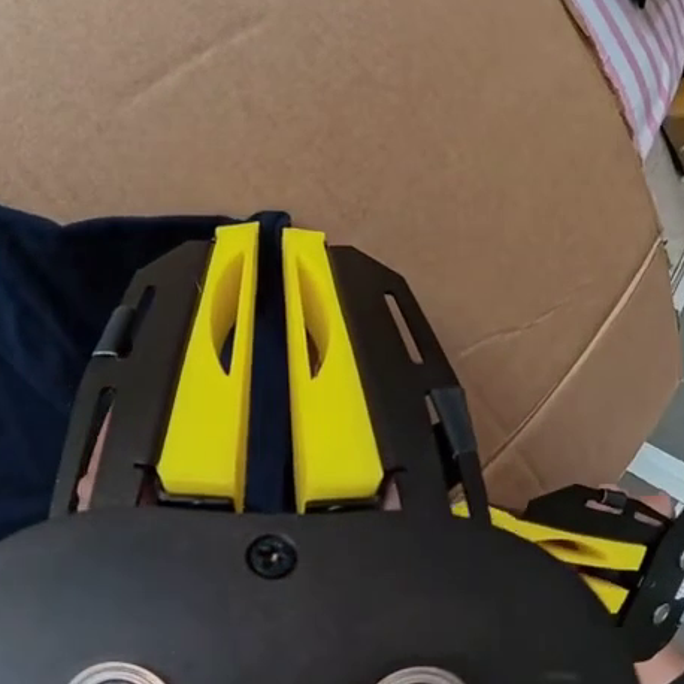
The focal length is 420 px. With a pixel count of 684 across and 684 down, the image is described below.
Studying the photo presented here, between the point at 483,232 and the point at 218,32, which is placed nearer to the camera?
the point at 218,32

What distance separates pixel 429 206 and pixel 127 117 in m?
0.22

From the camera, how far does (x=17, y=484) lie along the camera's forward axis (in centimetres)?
24.7

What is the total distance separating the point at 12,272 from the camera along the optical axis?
19.5cm

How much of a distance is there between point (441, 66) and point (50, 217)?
0.30 m

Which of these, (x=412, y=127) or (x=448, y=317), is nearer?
(x=412, y=127)

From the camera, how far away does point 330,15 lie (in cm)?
23.0

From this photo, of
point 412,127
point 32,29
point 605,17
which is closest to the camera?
point 32,29

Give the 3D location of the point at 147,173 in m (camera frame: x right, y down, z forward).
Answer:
(-0.120, -0.101, 0.225)

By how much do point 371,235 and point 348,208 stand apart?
0.085ft

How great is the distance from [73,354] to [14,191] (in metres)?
0.11

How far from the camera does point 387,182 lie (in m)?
0.28

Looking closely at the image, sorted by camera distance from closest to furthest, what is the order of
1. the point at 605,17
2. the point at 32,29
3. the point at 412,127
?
the point at 32,29
the point at 412,127
the point at 605,17

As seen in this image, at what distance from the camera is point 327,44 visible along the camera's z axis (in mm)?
236

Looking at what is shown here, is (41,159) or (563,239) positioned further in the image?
(563,239)

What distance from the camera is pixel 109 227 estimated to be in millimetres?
210

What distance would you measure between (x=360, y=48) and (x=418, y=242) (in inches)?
5.82

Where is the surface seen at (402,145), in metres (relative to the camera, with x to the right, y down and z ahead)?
(0.047, -0.137, 0.280)

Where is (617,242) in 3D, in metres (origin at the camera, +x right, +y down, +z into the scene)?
(0.305, -0.087, 0.406)

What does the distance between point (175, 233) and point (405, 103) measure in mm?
187

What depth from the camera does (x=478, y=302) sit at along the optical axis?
0.35 m

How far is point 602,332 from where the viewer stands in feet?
1.44

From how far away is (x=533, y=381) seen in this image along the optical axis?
1.342 feet
